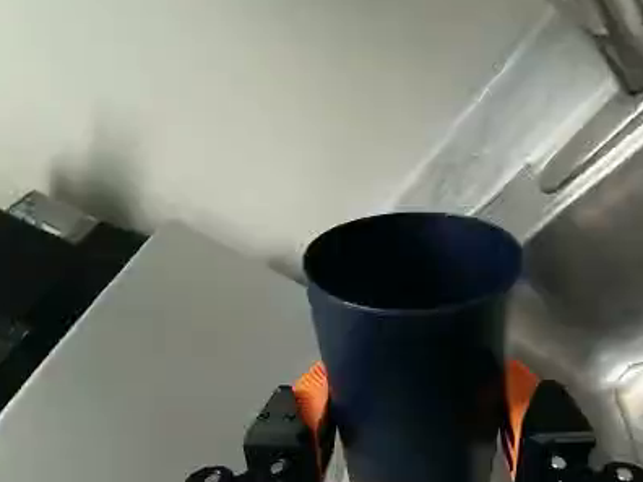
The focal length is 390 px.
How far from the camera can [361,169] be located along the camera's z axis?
0.54m

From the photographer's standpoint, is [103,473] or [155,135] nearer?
[103,473]

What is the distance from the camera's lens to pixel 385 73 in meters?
0.46

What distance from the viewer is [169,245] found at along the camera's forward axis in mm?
564

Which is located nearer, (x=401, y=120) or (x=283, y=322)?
(x=401, y=120)

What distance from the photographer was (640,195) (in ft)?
0.96

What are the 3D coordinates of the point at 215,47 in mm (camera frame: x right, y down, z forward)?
(-112, -212, 508)

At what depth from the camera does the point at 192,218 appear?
0.68m

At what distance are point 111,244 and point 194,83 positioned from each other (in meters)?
0.23

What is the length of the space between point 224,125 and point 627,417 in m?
0.59

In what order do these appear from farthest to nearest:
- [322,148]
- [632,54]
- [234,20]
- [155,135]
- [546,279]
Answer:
[155,135], [322,148], [234,20], [546,279], [632,54]

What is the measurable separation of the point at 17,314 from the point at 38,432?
0.468 feet

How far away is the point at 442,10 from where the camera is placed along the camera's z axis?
41.1 centimetres

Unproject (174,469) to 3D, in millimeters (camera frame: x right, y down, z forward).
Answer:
(-143, 225, 393)

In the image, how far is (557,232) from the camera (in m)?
0.34

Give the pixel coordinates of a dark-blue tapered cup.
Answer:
[418,396]

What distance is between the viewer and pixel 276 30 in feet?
1.56

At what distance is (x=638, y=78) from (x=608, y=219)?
4.55 inches
